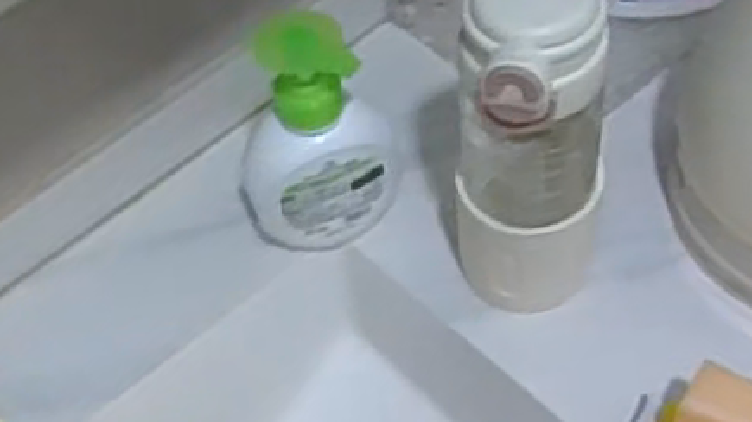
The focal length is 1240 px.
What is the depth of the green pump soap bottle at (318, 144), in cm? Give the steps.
Endpoints: (317, 11), (315, 251)
Real size ≈ 12.8 cm
Size in pixels = sqrt((317 - 315)^2 + (251 - 11)^2) = 240 px
Depth = focal length * real size / size in pixels = 1240 * 12.8 / 240 = 66.1 cm
